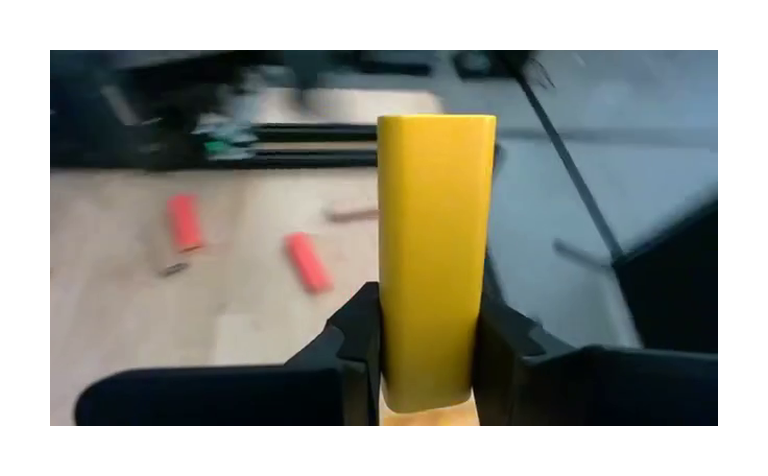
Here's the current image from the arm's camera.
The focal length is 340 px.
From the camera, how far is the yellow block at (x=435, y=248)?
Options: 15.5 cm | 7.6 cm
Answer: 7.6 cm
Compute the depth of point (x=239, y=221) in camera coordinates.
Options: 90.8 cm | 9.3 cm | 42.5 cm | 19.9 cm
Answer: 42.5 cm
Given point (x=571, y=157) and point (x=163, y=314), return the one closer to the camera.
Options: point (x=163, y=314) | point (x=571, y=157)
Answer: point (x=163, y=314)
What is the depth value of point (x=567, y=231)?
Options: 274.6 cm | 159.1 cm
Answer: 159.1 cm
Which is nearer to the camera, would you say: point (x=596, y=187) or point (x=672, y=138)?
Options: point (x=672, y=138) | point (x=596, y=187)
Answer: point (x=596, y=187)
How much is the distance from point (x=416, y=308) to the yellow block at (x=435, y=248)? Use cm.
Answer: 1.5 cm
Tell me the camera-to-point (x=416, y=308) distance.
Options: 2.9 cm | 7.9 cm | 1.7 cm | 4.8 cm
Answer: 7.9 cm
